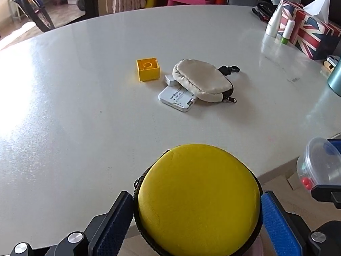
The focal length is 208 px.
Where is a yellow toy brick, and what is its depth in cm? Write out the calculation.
Position in the image: (147, 69)
Opposite edges: (137, 71), (159, 68)
Apparent size = √((159 − 137)² + (71 − 68)²) = 22 px
Physical size ≈ 3.2 cm
Depth = focal length × physical size / apparent size = 208 × 3.2 / 22 = 30.3 cm
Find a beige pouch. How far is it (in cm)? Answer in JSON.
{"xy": [203, 79], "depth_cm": 28.2}
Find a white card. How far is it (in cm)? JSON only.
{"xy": [175, 97], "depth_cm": 27.9}
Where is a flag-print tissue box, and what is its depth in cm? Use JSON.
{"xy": [309, 32], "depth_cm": 40.6}
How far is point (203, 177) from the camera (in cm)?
11.7
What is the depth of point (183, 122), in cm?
26.6
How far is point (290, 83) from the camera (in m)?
0.354
